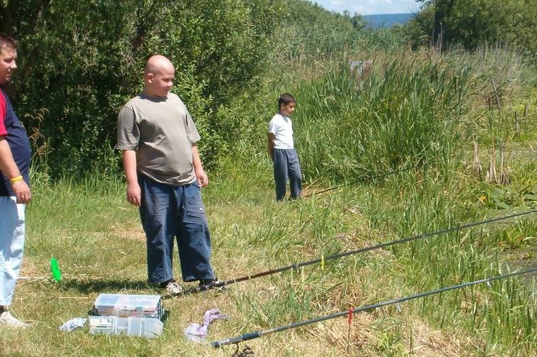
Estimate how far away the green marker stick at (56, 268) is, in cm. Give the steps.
Edge pixels: (53, 257), (58, 282)
True span ≈ 18.9 cm
Span in pixels = √((58 - 53)² + (282 - 257)²) = 25 px
Focal length ≈ 810 px
Depth = focal length × true span / span in pixels = 810 × 18.9 / 25 = 612.4 cm
